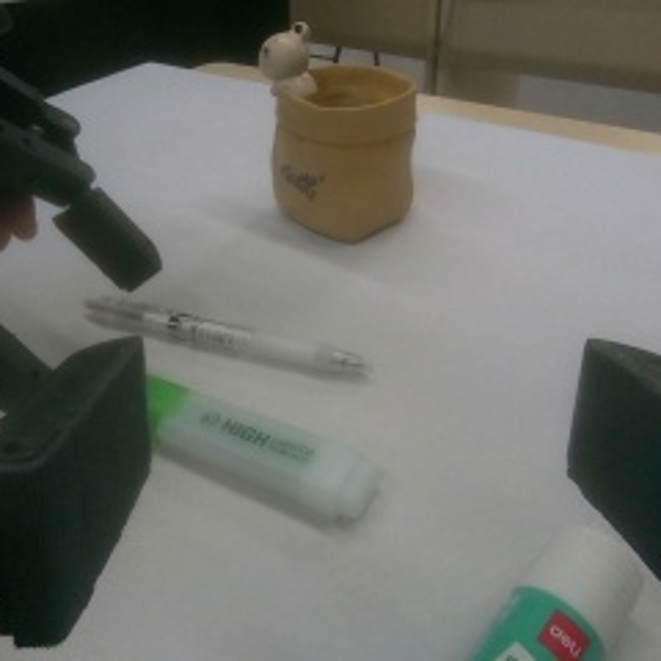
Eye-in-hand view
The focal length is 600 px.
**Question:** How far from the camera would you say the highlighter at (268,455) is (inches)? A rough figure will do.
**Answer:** 8

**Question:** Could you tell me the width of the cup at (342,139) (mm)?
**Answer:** 75

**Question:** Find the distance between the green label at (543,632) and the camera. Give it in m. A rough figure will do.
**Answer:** 0.14

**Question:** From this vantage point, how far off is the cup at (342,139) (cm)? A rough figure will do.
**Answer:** 30

